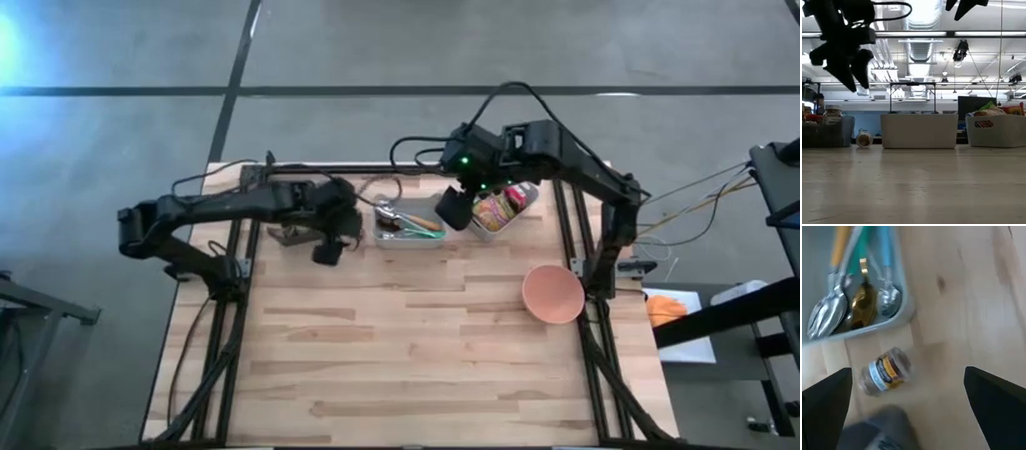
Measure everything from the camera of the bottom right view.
A gripper closing on the small jar at (885,370) needs an opening of about 3.7 cm.
The object referred to as the small jar at (885,370) is roughly 6.4 cm long.
